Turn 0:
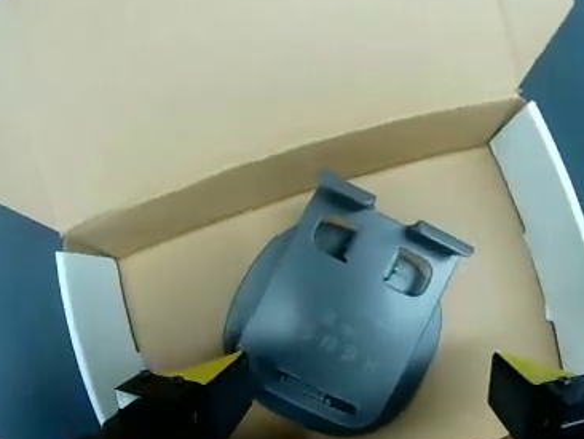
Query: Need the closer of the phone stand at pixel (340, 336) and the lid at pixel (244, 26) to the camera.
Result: The lid
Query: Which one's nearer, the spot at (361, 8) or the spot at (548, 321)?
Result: The spot at (361, 8)
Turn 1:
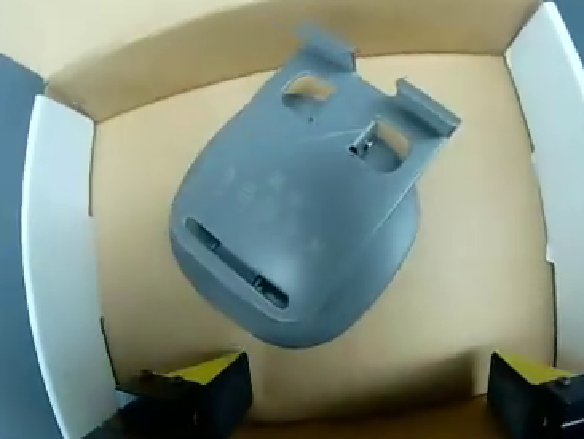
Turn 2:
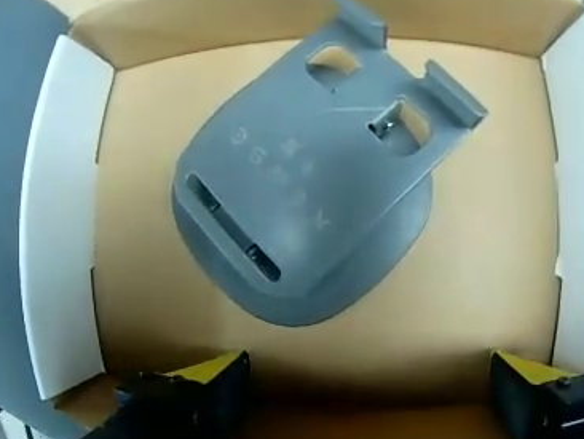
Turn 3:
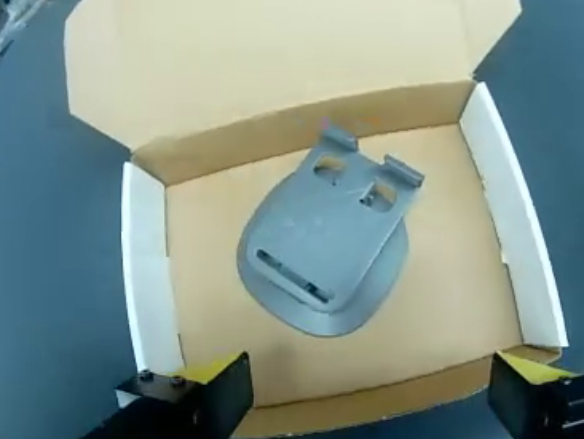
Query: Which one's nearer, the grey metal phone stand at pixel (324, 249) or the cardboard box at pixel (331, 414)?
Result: The cardboard box
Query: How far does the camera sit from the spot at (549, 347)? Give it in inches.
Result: About 4.7 inches
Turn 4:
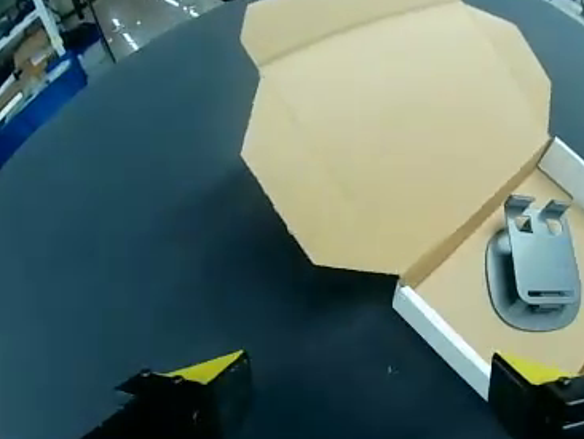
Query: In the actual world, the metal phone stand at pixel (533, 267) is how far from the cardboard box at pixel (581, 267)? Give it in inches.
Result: About 2.6 inches
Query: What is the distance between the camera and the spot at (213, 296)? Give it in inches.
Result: About 9.2 inches
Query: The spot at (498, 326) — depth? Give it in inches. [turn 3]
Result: About 5.9 inches
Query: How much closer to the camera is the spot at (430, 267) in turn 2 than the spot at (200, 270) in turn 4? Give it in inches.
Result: 5.4 inches
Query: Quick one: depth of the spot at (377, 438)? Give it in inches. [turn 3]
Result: About 5.8 inches
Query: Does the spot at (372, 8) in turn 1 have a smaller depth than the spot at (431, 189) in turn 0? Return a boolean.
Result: True
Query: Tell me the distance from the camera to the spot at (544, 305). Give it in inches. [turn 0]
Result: About 4.7 inches
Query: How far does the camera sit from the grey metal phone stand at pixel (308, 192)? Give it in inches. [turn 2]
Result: About 4.1 inches
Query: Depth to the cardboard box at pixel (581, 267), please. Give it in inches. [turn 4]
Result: About 7.8 inches
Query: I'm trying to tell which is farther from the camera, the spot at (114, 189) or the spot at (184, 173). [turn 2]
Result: The spot at (114, 189)
